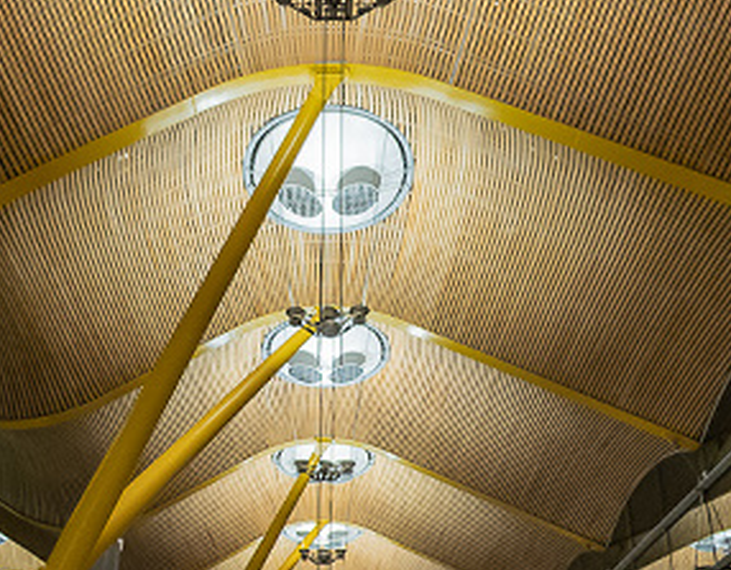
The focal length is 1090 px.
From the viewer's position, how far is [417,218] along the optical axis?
18271 mm

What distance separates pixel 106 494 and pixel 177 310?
14.0 feet

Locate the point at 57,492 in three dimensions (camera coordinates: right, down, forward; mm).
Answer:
(-6931, 4661, 23944)

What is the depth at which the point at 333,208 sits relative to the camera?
18.6 m

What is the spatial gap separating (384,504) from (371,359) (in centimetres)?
798

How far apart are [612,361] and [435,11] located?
6625 mm

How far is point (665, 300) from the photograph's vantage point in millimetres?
16001

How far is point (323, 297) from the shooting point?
20.3 meters

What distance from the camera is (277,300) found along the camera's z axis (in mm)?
20052

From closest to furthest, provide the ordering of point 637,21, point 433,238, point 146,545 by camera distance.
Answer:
point 637,21 → point 433,238 → point 146,545

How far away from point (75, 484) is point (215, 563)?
863cm

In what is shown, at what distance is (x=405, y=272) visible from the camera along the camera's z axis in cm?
1921

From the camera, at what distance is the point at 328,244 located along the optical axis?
19230mm

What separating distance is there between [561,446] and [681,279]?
6.51m

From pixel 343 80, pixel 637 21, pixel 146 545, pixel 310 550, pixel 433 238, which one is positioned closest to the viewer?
pixel 637 21

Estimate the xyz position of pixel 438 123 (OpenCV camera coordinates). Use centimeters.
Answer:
(108, -240, 1674)

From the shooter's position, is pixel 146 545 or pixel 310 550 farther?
pixel 310 550

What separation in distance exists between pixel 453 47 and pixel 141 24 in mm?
3846

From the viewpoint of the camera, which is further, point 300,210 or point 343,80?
point 300,210

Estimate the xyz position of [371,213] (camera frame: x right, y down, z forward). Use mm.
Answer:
(92, -1180, 18562)

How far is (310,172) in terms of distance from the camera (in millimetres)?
18212

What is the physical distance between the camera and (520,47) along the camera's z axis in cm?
1333

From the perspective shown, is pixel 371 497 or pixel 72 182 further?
pixel 371 497
